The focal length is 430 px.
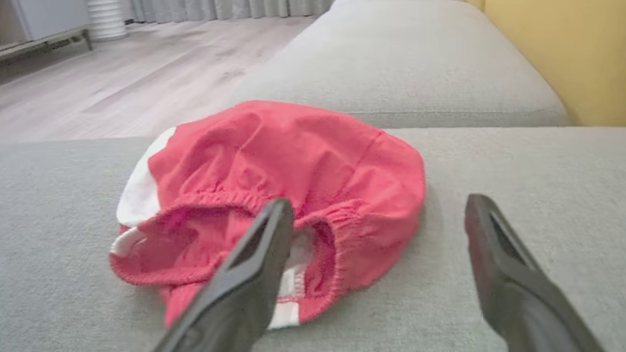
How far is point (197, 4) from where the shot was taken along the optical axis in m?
3.78

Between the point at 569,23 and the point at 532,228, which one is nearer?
the point at 532,228

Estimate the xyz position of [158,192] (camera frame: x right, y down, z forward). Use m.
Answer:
(-0.099, 0.011, 0.293)

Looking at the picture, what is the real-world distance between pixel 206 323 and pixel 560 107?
0.66m

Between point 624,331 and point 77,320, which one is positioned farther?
point 77,320

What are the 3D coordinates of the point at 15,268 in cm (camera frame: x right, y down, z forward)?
(-18.8, 5.9, 29.3)

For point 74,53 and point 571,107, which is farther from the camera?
point 74,53

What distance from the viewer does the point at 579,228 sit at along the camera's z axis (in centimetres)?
25.8

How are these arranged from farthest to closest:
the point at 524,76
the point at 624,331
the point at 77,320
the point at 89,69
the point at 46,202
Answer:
the point at 89,69
the point at 524,76
the point at 46,202
the point at 77,320
the point at 624,331

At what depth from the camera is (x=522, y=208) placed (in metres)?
0.28

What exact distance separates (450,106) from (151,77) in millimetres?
1935

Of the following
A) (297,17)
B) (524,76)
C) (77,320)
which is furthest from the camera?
(297,17)

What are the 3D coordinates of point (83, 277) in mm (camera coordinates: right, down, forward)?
(-138, 62, 275)

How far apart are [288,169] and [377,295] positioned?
0.296 ft

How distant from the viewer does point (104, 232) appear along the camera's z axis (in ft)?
1.03

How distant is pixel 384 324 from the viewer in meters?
0.21

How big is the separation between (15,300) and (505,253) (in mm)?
286

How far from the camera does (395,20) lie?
3.467 feet

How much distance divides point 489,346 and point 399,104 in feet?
1.50

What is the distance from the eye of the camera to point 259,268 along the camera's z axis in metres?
0.09

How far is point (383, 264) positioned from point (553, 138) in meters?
0.27

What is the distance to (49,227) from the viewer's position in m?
0.33

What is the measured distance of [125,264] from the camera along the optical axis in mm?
242
